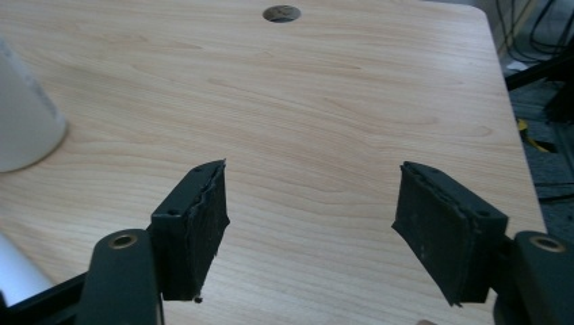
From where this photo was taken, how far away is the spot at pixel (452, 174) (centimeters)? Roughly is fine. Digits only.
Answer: 21
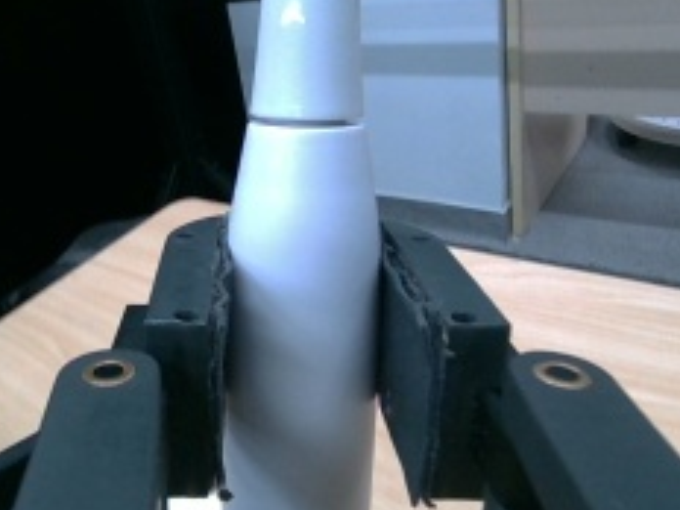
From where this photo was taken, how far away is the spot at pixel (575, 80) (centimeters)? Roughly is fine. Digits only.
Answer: 135
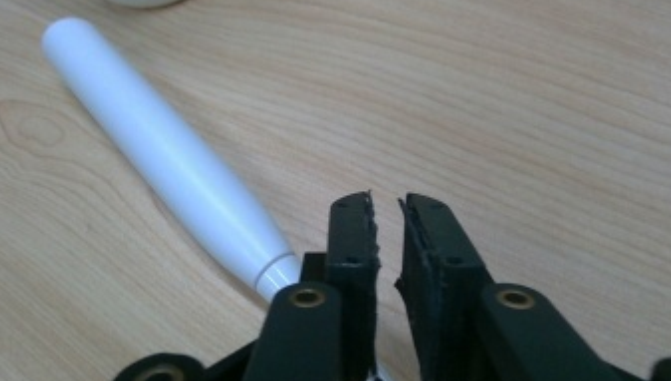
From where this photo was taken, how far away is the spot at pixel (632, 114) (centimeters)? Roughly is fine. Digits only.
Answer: 16
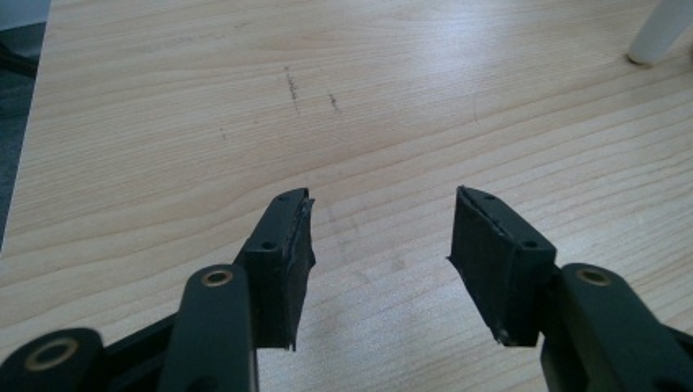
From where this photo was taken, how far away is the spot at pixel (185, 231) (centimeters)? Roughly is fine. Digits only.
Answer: 16
